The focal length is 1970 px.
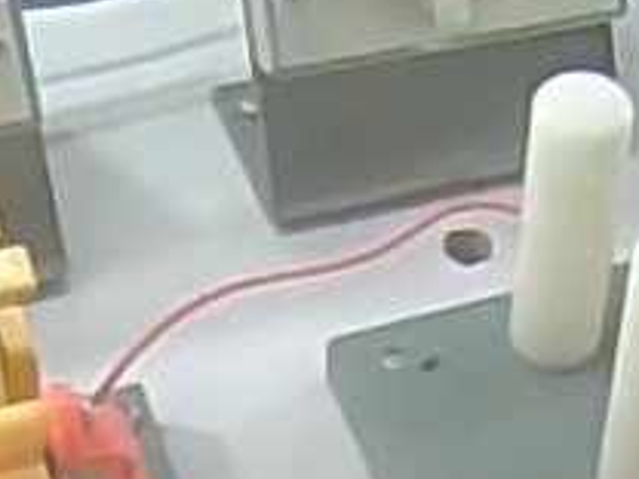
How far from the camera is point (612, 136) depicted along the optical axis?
0.28 metres

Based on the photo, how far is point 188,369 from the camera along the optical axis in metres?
0.32

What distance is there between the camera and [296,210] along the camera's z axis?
13.52 inches

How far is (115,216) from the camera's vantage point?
34.4cm

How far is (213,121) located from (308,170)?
0.108 feet

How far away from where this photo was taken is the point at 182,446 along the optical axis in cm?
30.9

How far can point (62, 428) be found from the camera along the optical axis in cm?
20.6

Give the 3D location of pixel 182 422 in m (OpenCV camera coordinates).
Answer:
(-0.021, 0.029, 0.312)

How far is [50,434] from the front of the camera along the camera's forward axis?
0.21m

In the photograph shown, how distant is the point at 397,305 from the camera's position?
33.5 centimetres

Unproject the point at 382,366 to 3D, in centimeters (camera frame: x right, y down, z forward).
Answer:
(1.0, 2.0, 31.0)

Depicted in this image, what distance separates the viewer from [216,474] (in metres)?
0.31

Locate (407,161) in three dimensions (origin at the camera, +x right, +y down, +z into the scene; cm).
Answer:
(1.5, -1.4, 34.2)
